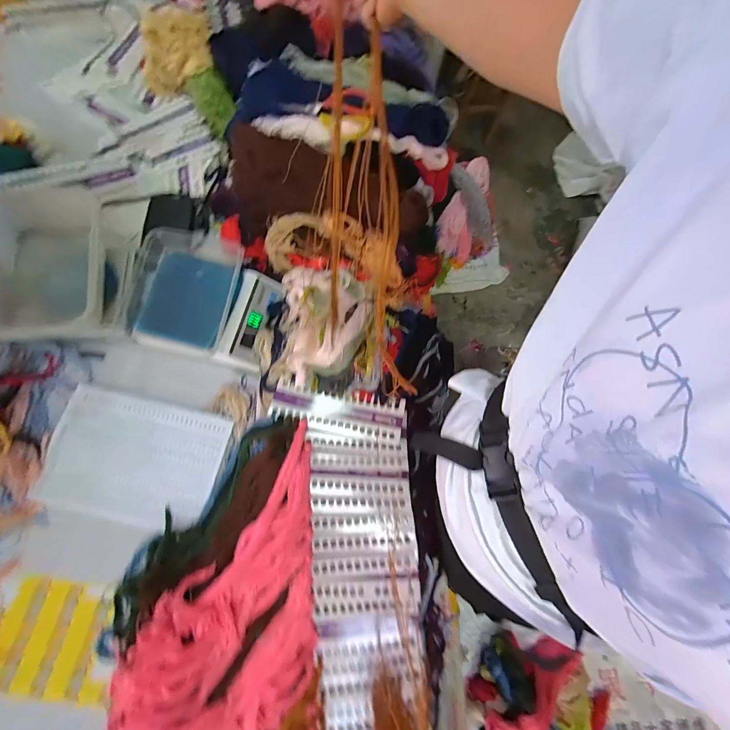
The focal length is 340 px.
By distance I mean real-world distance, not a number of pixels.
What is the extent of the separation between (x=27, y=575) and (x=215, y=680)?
346 millimetres

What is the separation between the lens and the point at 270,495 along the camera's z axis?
55.9 centimetres

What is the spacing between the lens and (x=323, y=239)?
0.700 m

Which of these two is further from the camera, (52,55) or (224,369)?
(52,55)

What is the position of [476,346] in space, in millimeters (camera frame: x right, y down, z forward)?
(471, -77, 1446)

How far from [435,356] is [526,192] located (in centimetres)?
147.8

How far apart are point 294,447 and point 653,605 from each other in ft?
1.624

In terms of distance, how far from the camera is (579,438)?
0.222 meters

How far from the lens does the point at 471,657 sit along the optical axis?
1.091 m

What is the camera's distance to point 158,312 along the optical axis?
2.098ft

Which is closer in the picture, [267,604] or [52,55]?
[267,604]

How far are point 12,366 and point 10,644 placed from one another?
43.5 cm

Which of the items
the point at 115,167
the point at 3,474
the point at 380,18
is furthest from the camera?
the point at 115,167

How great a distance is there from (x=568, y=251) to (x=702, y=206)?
5.665 feet

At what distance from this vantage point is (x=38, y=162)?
0.677 m

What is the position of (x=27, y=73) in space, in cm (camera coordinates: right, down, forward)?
(-76.8, -66.4, 78.1)

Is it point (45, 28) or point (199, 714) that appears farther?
point (45, 28)

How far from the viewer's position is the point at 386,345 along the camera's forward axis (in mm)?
684

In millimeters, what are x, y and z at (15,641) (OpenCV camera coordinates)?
(-530, 418, 520)

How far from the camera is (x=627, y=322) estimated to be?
0.195 meters

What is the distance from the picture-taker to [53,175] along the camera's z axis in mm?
676

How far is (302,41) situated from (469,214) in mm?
905

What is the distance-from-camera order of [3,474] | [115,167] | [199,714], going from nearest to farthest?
[199,714] → [3,474] → [115,167]
